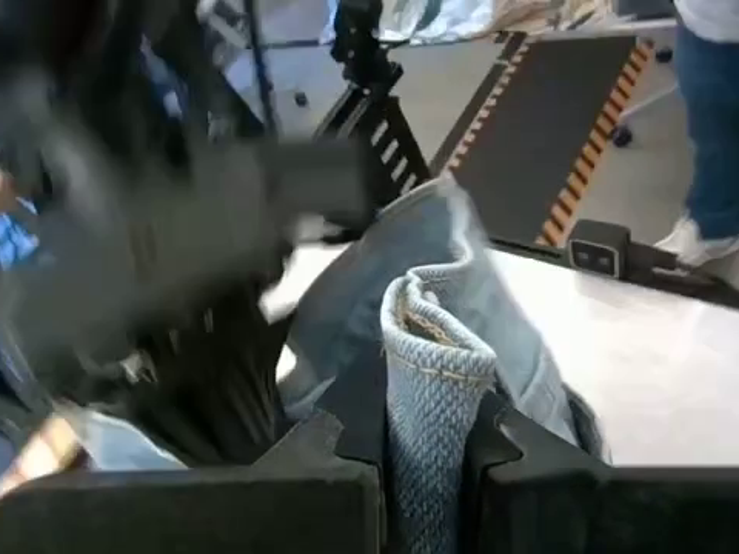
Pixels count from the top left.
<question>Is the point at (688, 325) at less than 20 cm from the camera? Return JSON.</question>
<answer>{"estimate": false}</answer>
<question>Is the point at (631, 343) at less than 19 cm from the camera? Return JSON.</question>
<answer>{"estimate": false}</answer>
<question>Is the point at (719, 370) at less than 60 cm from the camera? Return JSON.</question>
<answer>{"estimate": true}</answer>
